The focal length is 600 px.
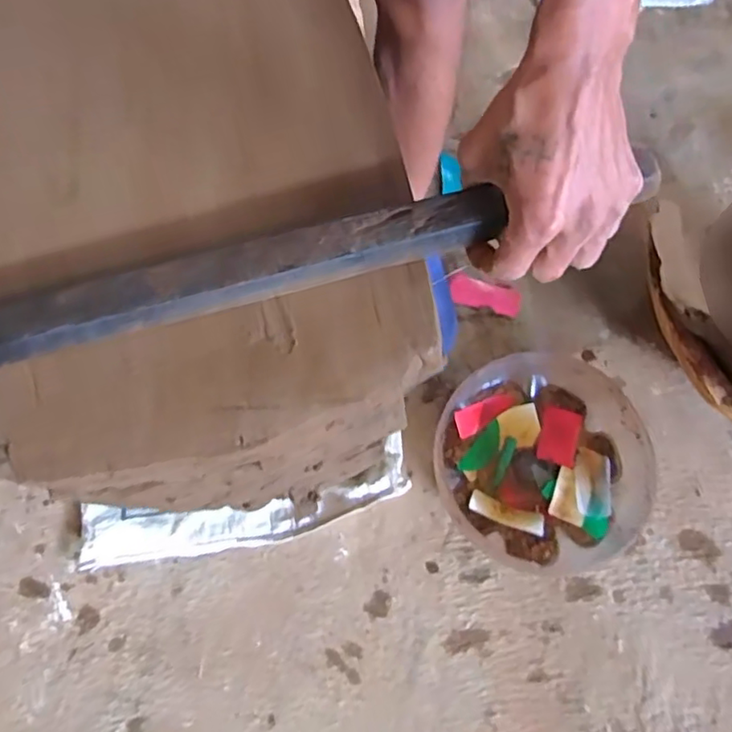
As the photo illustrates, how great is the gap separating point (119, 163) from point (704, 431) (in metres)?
0.779

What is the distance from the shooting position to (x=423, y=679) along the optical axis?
0.751 m

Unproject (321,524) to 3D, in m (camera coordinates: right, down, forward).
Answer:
(-0.057, 0.196, 0.800)

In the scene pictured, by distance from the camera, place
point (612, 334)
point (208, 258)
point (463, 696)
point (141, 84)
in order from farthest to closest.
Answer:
point (612, 334) → point (463, 696) → point (141, 84) → point (208, 258)

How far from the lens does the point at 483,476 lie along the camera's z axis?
79.0 centimetres

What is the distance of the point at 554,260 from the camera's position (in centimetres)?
35.4

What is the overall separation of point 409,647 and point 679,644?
31.2 centimetres

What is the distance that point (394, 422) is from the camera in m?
0.500

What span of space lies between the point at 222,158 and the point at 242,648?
60.9 cm

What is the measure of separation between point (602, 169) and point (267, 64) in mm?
259

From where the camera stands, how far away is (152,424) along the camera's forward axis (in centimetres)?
36.3

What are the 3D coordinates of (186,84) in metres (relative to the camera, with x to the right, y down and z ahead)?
(-0.132, -0.207, 0.421)

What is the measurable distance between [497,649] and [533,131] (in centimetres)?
63.4

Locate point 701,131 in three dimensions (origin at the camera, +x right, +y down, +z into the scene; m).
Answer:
(0.569, -0.399, 0.974)

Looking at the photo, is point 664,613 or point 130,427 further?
point 664,613

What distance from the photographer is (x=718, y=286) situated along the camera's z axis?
2.703ft

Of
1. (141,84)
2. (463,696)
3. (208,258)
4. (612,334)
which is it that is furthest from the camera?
(612,334)

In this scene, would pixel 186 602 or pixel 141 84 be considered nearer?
pixel 141 84

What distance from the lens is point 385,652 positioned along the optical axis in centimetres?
76.3

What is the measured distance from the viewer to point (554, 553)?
758mm

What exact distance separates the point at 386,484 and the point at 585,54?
58.7cm

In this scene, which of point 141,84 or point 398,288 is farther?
point 141,84

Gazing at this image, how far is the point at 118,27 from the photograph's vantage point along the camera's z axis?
1.454 ft
